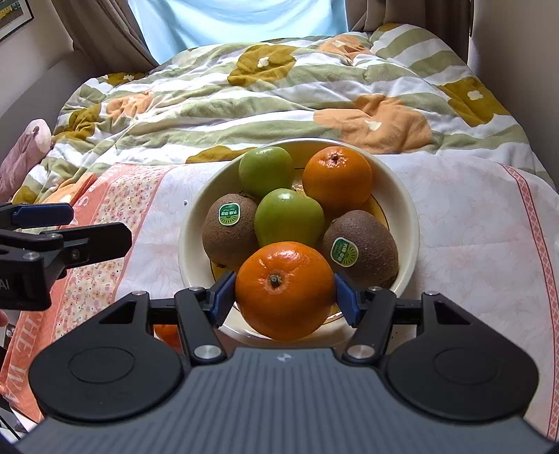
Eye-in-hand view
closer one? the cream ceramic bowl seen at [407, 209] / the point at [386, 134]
cream ceramic bowl seen at [407, 209]

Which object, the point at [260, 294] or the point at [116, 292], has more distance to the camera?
point at [116, 292]

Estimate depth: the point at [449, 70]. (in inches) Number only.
25.3

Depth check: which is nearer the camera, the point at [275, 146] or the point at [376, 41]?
point at [275, 146]

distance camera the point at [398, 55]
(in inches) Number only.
30.0

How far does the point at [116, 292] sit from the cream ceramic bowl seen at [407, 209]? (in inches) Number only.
11.8

